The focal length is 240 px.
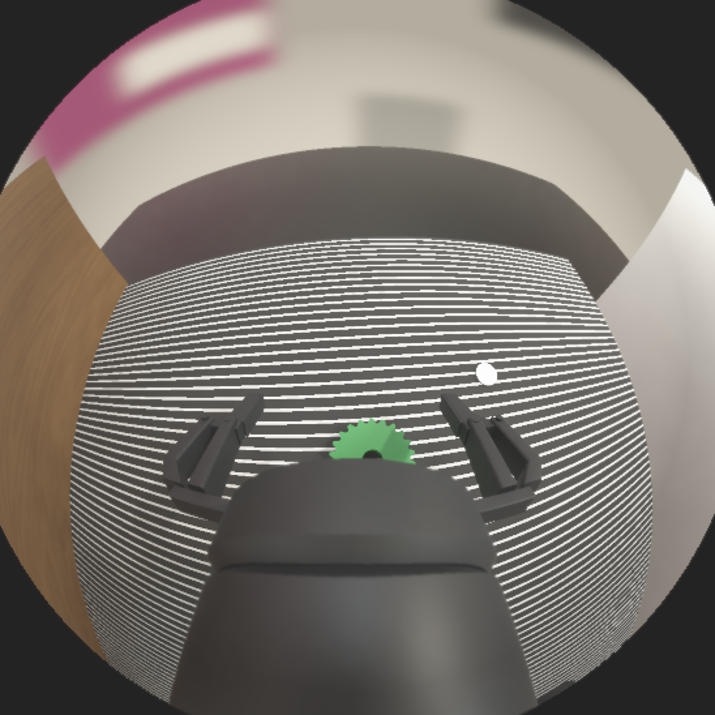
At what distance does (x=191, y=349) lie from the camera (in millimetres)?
207

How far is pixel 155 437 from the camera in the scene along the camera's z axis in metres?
0.163

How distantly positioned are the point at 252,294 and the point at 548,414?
0.318 m

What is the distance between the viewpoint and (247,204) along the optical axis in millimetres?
2012

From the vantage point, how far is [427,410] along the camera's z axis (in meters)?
0.178

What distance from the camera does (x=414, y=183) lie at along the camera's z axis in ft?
7.053

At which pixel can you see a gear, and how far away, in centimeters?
(373, 441), 15.8 centimeters

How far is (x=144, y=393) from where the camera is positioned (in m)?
0.183

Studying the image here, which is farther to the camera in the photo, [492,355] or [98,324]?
[98,324]

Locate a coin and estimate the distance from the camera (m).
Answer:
(486, 375), 0.188 m

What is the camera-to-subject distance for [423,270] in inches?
9.81

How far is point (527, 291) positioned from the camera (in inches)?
9.45

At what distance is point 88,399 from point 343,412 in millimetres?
349

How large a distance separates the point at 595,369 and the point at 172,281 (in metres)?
0.557

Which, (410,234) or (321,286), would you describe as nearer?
(321,286)

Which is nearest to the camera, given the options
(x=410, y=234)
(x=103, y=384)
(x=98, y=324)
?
(x=103, y=384)

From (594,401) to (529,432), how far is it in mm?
113

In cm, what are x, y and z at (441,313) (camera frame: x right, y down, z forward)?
(8.0, -4.2, 22.1)

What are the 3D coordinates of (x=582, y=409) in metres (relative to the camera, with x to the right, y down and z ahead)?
(0.231, 0.052, 0.170)
